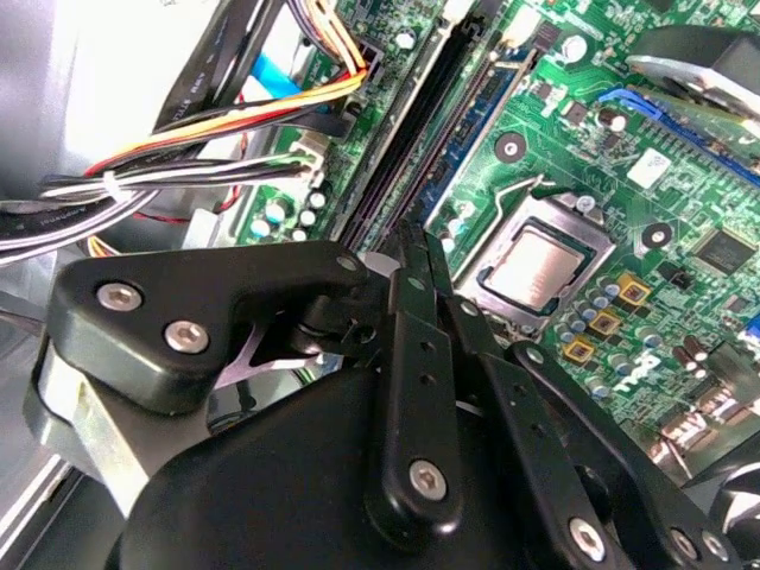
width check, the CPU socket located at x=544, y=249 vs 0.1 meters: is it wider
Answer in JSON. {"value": false}
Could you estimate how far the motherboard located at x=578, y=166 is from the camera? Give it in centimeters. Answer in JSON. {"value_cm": 18.2}
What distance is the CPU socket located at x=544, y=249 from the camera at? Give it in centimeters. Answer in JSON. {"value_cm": 19.5}
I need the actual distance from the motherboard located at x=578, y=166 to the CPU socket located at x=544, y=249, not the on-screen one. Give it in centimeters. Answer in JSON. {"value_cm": 3.5}
